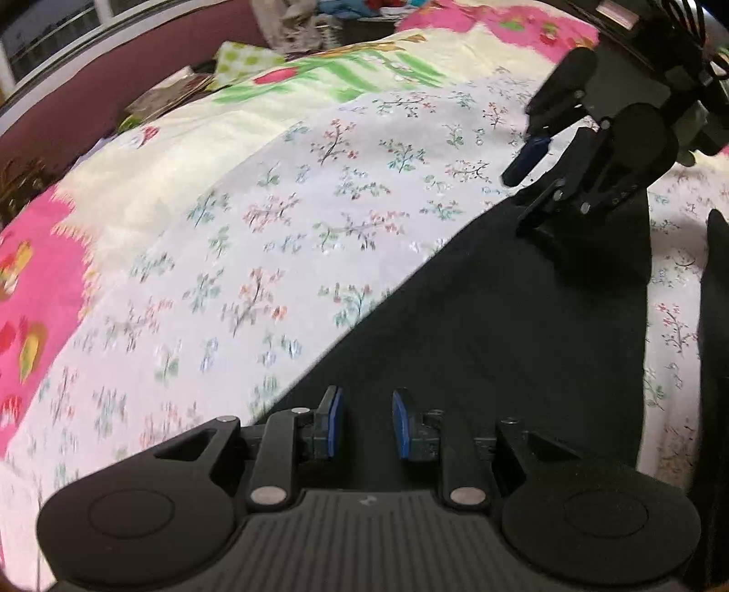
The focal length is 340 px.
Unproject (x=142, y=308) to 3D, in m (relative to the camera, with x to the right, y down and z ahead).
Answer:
(-0.164, -0.003, 0.211)

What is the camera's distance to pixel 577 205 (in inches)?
7.32

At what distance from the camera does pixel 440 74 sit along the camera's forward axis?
1.473 ft

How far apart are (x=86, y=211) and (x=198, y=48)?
147.1 cm

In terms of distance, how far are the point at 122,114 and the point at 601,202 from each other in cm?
171.9

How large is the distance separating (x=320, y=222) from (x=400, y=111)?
0.558ft

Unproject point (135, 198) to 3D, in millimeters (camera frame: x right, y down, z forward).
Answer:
(-223, -112, 260)

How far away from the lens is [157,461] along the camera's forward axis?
64 mm

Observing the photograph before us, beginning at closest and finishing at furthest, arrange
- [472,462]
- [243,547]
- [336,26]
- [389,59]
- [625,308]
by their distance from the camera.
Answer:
[243,547] < [472,462] < [625,308] < [389,59] < [336,26]

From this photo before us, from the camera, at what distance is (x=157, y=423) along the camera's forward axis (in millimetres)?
165

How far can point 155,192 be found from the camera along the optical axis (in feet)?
0.859

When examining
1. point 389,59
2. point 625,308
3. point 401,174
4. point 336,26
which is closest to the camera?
point 625,308

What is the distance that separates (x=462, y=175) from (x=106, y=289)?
0.330 m

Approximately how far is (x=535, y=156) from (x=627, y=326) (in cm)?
15.5

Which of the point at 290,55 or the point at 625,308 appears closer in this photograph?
the point at 625,308

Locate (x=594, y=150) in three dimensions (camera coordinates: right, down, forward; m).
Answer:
(0.145, -0.103, 0.158)

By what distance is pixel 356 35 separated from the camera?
1252 mm

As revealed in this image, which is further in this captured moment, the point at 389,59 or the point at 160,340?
the point at 389,59

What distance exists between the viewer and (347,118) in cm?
29.8

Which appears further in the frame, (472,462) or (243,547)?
(472,462)

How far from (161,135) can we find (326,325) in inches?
15.58

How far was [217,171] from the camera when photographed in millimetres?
274

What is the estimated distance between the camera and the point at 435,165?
0.290 m
